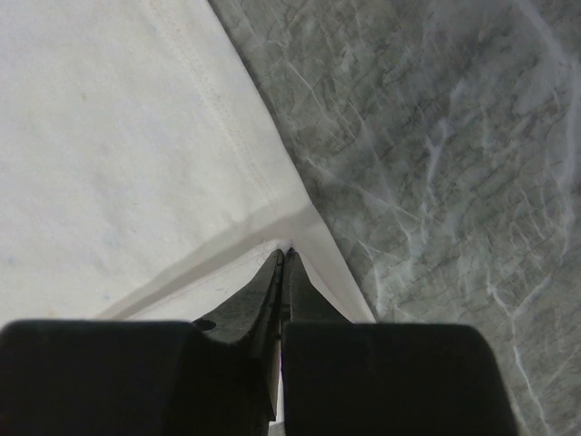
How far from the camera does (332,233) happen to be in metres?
0.169

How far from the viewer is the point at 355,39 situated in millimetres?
131

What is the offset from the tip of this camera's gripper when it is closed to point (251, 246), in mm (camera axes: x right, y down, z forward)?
(-18, -4, 25)

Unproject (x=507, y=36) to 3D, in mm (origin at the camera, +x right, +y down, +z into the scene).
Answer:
(76, -65, 128)

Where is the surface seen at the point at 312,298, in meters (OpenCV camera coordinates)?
(0.004, 0.022, 0.094)

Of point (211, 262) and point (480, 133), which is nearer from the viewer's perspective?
point (480, 133)

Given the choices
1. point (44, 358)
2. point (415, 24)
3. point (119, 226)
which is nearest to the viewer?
point (44, 358)

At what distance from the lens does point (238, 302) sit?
9.2 cm

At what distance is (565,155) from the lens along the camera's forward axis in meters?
0.145

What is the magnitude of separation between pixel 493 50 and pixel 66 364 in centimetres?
15.4

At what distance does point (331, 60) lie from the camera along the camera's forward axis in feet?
0.442

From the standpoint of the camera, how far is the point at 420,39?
0.130 metres

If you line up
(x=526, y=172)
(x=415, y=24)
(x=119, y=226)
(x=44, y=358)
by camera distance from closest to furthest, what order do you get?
(x=44, y=358) → (x=415, y=24) → (x=526, y=172) → (x=119, y=226)

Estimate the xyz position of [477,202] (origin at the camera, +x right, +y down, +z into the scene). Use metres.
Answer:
(0.080, -0.006, 0.157)

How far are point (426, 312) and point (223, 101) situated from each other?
0.144m

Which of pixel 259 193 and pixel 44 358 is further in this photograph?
pixel 259 193

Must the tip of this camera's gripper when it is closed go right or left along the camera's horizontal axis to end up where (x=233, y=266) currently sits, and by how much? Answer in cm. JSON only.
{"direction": "left", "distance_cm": 2.7}

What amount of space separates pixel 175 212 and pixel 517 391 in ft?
0.723

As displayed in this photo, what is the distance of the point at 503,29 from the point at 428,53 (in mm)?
26

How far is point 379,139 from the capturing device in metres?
0.147

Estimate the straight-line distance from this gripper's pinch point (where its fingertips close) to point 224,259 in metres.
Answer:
0.043

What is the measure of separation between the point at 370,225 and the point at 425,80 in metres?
0.065

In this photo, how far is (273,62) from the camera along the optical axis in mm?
136

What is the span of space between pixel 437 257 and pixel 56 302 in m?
0.207

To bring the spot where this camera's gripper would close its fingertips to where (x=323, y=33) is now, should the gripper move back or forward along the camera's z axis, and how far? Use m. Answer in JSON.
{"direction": "back", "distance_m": 0.018}

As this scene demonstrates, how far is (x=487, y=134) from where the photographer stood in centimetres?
14.4

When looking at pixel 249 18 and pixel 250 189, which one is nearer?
pixel 249 18
